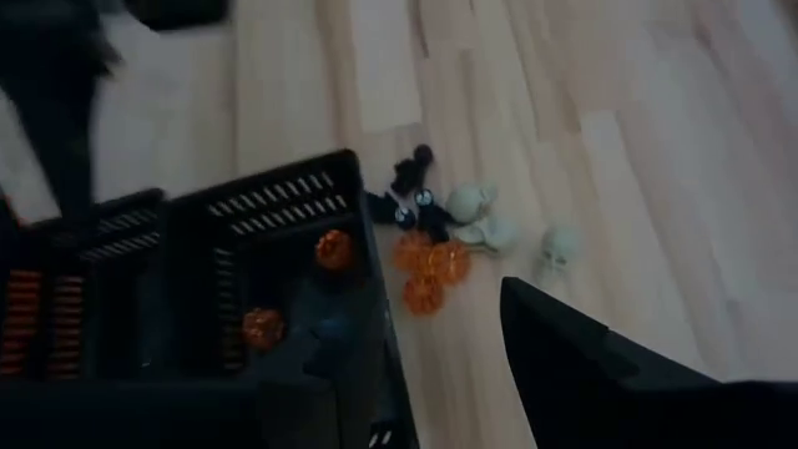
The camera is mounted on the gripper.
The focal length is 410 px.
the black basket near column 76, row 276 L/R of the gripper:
left
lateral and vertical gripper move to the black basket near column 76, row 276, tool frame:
left: 0.227 m; down: 0.067 m
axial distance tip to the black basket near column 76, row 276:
0.141 m
